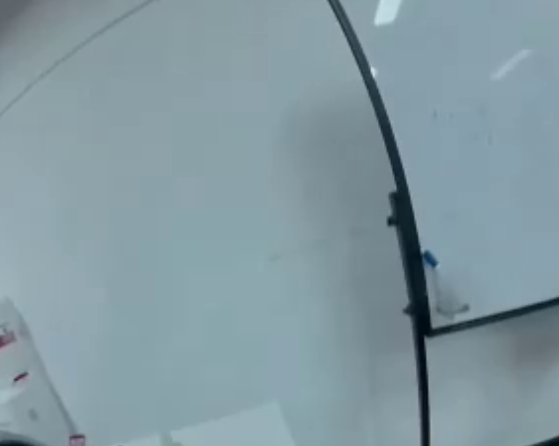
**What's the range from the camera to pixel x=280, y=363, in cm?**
94.3 centimetres.

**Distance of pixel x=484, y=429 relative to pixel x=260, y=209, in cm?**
112.1 centimetres.

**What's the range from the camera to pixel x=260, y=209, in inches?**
38.6 inches.

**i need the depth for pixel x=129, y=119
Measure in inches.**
41.4 inches.

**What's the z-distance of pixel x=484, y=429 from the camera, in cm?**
82.8 centimetres.

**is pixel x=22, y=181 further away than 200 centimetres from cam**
No.

